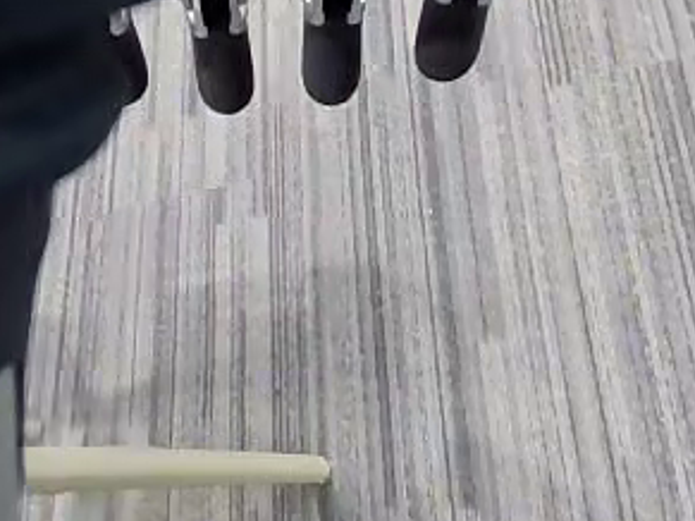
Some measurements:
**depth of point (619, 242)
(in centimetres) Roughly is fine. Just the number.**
65

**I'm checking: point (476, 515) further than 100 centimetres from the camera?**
No.

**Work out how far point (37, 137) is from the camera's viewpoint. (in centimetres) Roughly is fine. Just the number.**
6

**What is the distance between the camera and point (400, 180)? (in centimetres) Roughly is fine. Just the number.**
72

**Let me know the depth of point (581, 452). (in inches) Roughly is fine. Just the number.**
24

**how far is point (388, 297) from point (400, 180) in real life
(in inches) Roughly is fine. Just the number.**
4

